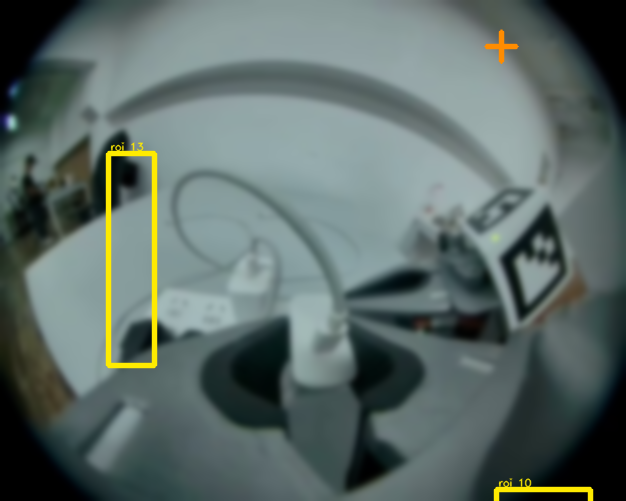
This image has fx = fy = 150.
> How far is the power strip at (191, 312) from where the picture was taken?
4.6 in
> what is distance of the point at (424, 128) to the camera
28.1 in
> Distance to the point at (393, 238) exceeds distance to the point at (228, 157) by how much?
11.8 in
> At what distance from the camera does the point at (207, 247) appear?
9.9 in
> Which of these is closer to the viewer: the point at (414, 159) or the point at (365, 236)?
the point at (365, 236)
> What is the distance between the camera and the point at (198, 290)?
6.7 in
